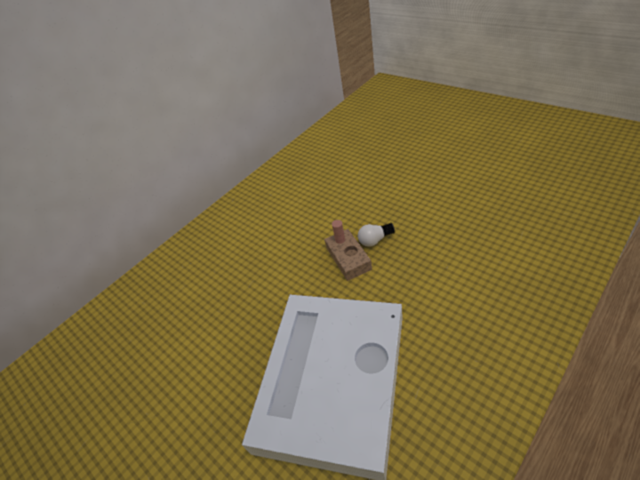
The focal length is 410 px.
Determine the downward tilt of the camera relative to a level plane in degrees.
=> 46°
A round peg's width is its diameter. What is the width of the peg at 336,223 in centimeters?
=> 1.4 cm
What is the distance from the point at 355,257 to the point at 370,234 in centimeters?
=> 4.0 cm
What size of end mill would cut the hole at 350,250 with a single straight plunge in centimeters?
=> 1.9 cm
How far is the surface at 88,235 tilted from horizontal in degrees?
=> 90°
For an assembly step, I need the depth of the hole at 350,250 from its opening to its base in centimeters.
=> 0.8 cm
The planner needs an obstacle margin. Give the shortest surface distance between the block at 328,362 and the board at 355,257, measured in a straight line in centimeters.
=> 5.0 cm
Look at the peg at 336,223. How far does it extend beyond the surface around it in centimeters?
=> 3.3 cm
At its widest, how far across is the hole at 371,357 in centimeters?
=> 3.6 cm
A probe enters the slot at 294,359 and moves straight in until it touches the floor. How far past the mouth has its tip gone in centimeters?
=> 0.8 cm
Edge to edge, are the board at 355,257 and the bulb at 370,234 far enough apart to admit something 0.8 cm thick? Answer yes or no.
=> No
